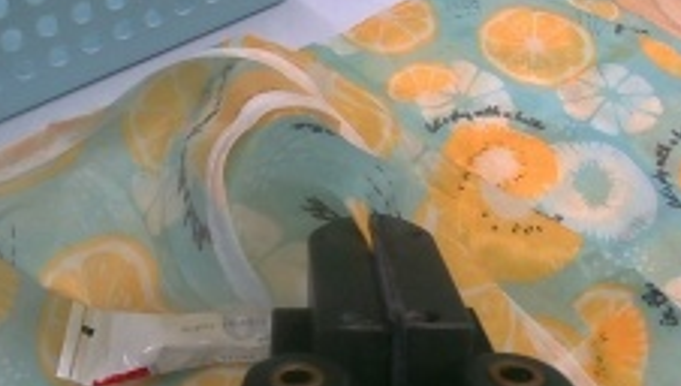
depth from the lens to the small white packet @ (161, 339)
20.3 centimetres.

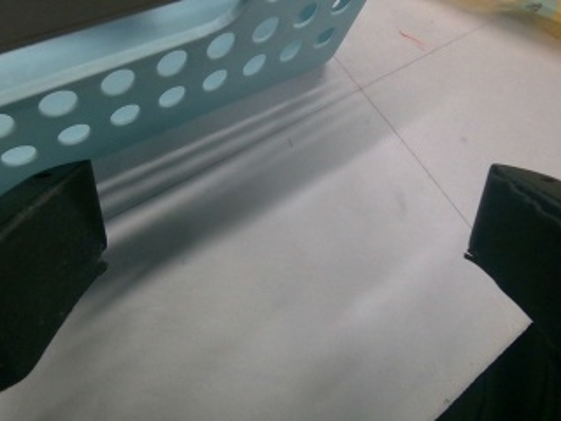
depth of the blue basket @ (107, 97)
9.5 centimetres.

